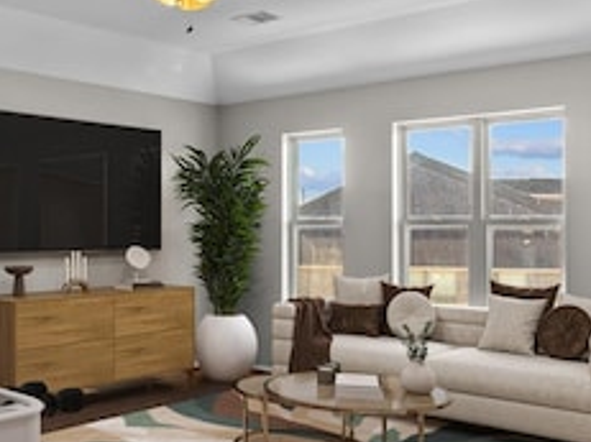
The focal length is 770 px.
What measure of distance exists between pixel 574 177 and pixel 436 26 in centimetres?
141

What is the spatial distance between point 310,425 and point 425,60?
9.56 feet

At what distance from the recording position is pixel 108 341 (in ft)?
18.4

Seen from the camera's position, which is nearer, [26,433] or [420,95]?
[26,433]

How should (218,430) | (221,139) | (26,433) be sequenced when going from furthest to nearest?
(221,139)
(218,430)
(26,433)

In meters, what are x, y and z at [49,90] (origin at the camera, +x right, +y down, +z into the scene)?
(-1.90, -1.01, 5.73)

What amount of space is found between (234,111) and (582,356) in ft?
12.1

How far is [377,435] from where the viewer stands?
16.3ft

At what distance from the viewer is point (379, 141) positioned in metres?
6.65

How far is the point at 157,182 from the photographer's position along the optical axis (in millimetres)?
6645

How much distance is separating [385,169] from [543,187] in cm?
117

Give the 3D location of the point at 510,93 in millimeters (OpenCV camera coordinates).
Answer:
(1473, -916, 6097)

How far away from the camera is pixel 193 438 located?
4678 millimetres

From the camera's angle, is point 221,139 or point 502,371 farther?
point 221,139

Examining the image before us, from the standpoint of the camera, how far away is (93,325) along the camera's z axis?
216 inches

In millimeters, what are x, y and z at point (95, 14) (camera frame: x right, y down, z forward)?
(-1441, -1492, 5409)

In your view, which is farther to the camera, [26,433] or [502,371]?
[502,371]

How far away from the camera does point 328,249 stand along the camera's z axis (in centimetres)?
704

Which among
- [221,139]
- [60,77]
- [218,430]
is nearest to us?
[218,430]

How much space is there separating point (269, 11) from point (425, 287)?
7.72 ft

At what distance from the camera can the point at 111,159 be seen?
6.19 meters

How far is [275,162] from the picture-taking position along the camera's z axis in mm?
7186

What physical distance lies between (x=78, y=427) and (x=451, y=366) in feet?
7.91
